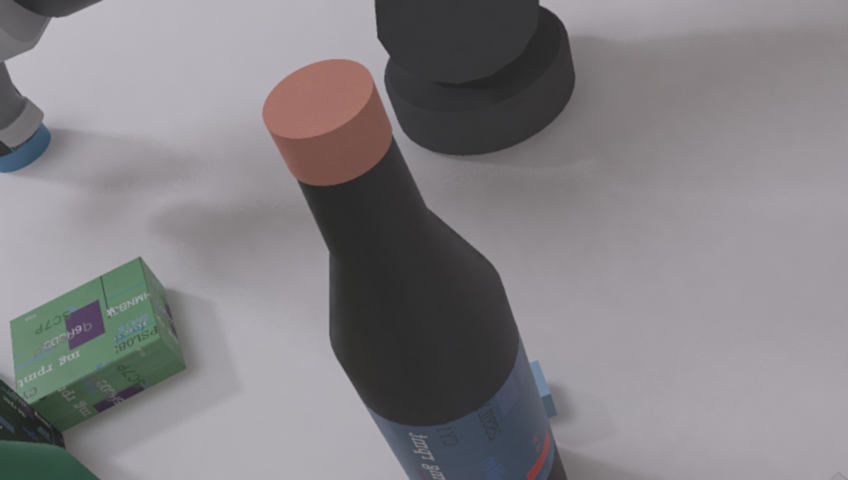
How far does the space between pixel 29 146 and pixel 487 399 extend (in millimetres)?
485

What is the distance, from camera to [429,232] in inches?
10.53

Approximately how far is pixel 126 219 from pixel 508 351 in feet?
1.22

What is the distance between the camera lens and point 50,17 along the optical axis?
18.27 inches

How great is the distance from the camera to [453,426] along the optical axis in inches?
11.82

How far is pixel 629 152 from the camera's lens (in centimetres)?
51.4

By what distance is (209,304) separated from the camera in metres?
0.52

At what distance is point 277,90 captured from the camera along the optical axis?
241 millimetres

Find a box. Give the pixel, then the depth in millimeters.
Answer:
(95, 345), 485 millimeters

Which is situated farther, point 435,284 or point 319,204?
point 435,284

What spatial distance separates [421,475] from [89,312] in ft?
0.83

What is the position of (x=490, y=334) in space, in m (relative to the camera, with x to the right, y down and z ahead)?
(0.021, 0.029, 0.285)

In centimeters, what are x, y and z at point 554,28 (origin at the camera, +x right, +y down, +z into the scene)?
(7.8, -12.6, 54.7)

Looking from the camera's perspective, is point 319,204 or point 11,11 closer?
point 319,204

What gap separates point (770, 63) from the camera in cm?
53.0

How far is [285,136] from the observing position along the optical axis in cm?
22.8

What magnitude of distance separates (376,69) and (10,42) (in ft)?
0.82

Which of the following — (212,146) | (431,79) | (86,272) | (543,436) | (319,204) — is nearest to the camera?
(319,204)
